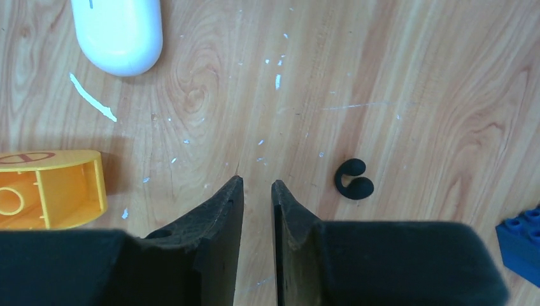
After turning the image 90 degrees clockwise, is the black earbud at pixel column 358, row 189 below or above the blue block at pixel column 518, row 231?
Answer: above
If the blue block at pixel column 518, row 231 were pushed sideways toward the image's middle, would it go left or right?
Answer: left
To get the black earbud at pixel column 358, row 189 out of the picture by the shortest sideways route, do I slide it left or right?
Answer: right
